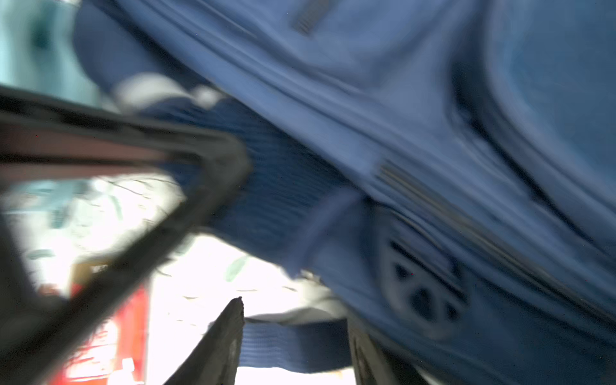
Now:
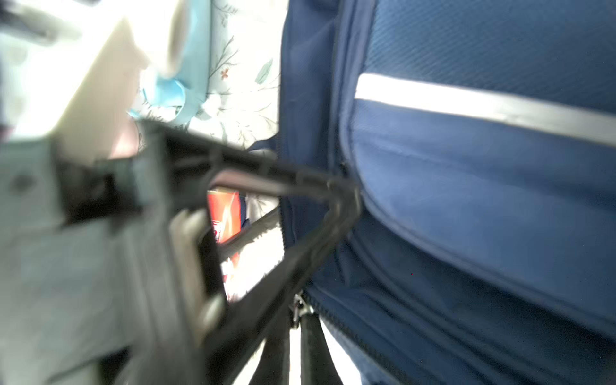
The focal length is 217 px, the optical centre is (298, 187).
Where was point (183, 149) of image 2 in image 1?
moved
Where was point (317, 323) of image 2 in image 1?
moved
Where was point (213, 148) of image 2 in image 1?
moved
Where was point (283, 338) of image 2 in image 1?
moved
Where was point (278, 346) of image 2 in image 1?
moved
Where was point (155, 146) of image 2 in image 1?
moved
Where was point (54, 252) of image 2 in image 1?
out of view
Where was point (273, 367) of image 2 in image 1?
moved
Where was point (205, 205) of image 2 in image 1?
moved
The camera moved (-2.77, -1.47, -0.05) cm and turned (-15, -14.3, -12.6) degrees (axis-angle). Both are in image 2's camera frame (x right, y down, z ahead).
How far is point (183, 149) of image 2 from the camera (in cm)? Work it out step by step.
Same point in image 1: it moved, so can't triangulate
Estimated depth ≈ 5.4 cm
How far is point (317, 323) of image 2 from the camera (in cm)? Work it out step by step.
Same point in image 1: it moved, so can't triangulate
Estimated depth ≈ 7.7 cm
